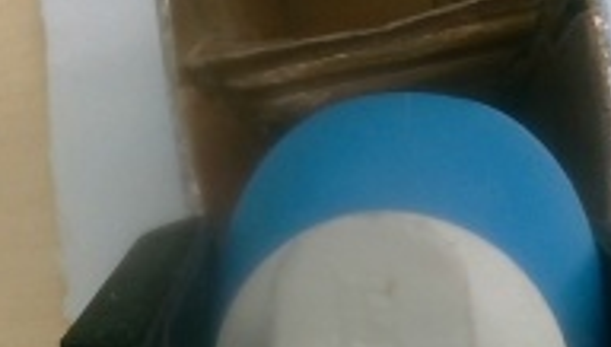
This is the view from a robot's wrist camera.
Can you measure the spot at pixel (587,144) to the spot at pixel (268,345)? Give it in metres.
0.12 metres.
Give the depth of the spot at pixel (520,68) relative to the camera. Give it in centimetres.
22 centimetres.
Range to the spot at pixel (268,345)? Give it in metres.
0.07 metres.
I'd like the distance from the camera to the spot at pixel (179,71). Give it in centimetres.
18 centimetres.
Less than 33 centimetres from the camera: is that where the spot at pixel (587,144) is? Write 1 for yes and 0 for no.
1
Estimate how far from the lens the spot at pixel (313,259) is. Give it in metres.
0.07 metres.
